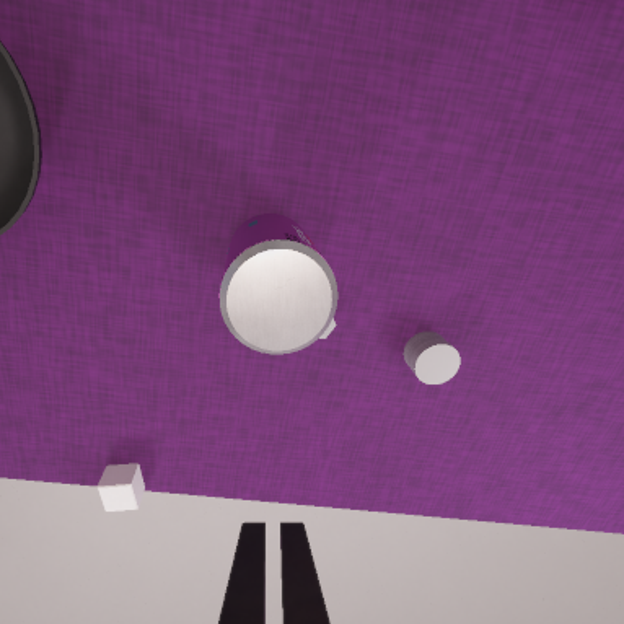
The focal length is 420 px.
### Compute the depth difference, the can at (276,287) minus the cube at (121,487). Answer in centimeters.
Around -13.2 cm, I think.

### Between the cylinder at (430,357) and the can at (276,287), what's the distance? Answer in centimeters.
~18.7 cm

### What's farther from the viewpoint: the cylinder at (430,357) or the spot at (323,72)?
The cylinder at (430,357) is farther.

